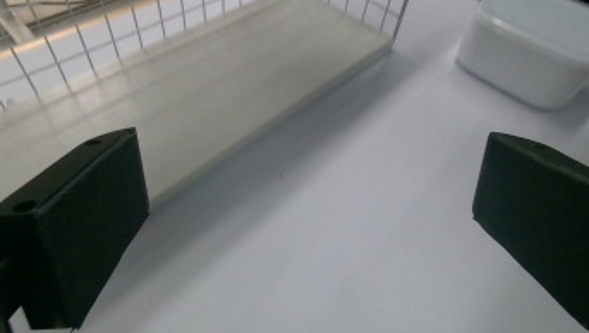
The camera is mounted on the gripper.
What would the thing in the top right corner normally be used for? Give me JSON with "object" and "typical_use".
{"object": "white plastic-looking container with rounded corners", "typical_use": "holding or storing things such as food or small items"}

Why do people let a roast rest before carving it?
Resting helps the meat keep its juices when it is cut.

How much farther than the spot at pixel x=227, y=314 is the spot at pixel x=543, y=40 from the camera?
The spot at pixel x=543, y=40 is more remote from the camera than the spot at pixel x=227, y=314 by 11cm.

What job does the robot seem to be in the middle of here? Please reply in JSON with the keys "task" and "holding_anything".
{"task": "unclear; the gripper is open over a mostly empty surface, perhaps before reaching for something", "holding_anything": false}

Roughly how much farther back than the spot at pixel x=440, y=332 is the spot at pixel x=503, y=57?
The depth offset of the spot at pixel x=503, y=57 relative to the spot at pixel x=440, y=332 is 13cm.

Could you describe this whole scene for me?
Two dark gripper fingers stand apart on the left and right, above a smooth, pale surface. A long, flat, whitish slab or ledge with a wire grid along it runs across the upper left. Part of a white container with rounded corners shows at the top right.

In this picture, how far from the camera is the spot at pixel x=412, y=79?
From the viewpoint of this photo, the spot at pixel x=412, y=79 is 38cm away.

